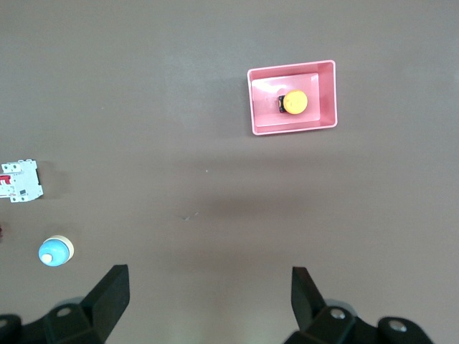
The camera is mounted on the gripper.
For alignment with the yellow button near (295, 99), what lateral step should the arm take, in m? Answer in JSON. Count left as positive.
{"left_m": -0.118}
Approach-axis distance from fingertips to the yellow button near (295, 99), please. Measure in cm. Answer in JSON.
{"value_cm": 30.4}
